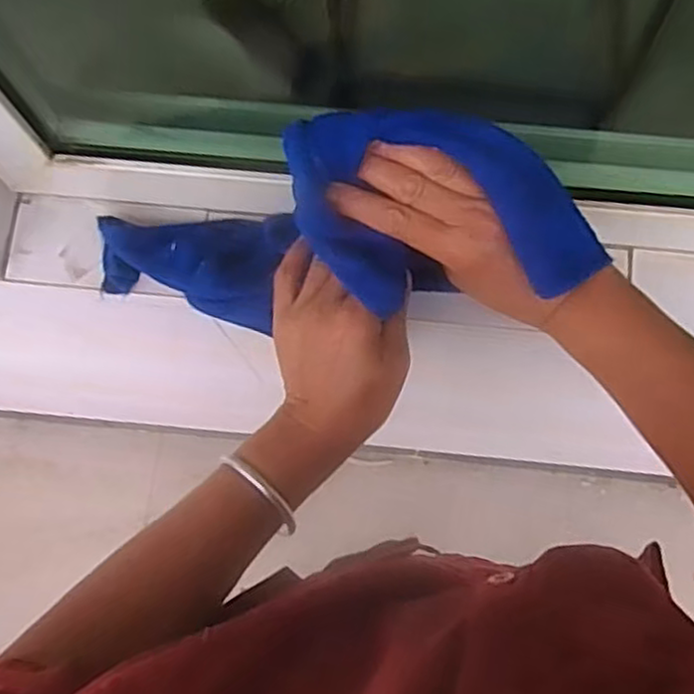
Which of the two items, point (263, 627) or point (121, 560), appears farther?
point (121, 560)

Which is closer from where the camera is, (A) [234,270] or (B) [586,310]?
(B) [586,310]

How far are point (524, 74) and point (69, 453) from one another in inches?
56.52

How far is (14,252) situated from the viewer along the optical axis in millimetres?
582

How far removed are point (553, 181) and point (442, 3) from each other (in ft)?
4.989

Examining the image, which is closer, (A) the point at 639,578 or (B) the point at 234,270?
(A) the point at 639,578

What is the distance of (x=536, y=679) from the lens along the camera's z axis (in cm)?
25.6

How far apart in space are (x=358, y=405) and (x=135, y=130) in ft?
0.925

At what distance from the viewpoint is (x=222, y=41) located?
5.746ft

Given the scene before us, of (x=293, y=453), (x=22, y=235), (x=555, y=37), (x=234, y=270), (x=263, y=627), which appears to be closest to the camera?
(x=263, y=627)

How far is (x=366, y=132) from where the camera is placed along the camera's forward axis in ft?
1.326

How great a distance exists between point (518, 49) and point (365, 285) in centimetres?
162.4

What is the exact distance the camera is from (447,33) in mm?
1772

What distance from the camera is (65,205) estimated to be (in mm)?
600

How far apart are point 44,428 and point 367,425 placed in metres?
1.203

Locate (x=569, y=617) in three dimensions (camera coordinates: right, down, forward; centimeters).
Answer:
(9.0, 10.9, 28.7)

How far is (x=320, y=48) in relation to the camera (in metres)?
1.696

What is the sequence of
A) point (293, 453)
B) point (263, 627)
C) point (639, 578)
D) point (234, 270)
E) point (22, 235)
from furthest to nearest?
point (22, 235) > point (234, 270) > point (293, 453) > point (639, 578) > point (263, 627)

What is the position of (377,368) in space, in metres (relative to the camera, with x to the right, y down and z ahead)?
(0.020, 0.013, 0.441)

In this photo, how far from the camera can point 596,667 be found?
264mm

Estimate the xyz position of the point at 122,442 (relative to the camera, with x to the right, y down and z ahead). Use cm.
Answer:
(-43.9, 18.8, 143.8)

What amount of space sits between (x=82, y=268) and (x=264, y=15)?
133.9cm

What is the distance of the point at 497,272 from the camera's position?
421mm
